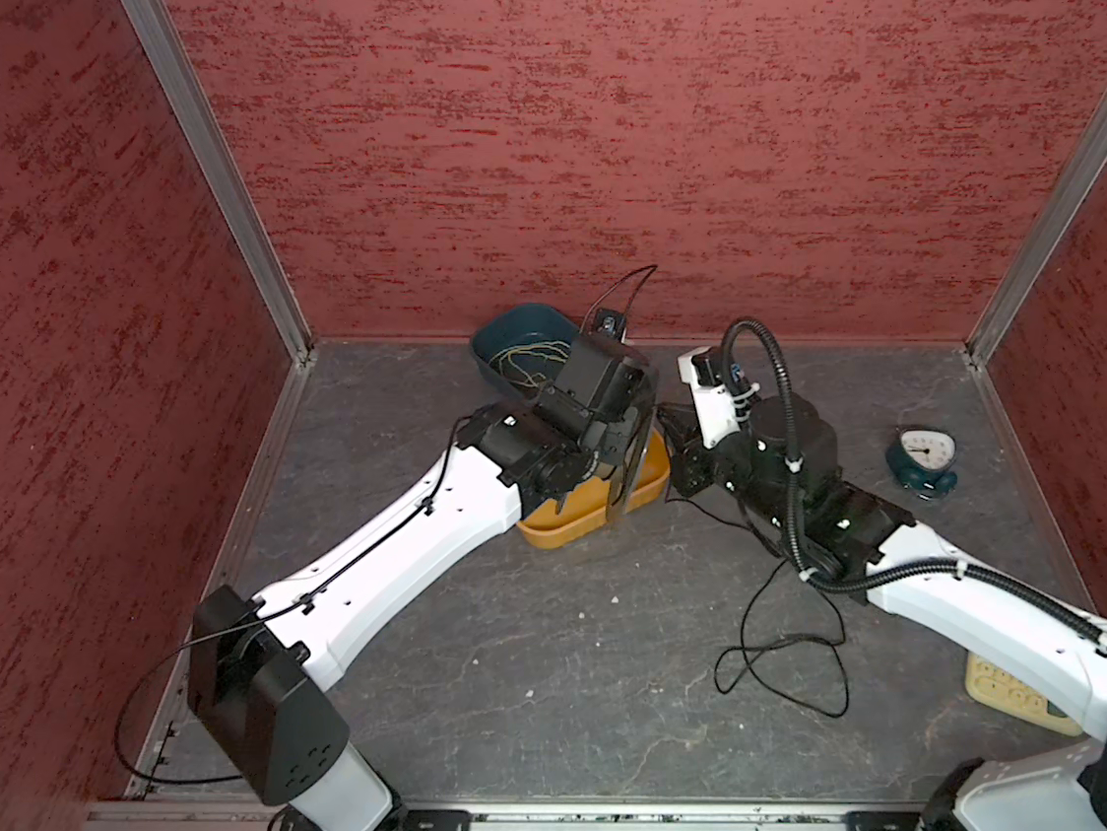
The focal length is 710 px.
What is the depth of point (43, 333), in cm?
70.9
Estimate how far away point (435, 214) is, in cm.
107.1
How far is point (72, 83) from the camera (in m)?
0.749
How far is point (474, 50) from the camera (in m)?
0.879
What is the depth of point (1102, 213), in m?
0.978
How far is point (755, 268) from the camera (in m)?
1.144
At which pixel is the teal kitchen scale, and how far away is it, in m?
(922, 458), 1.038 m
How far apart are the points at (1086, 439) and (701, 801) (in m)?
0.724
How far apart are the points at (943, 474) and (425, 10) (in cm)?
91.5
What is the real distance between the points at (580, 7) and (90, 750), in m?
1.006
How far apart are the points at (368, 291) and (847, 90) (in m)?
0.794
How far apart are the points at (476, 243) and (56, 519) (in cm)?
64.1
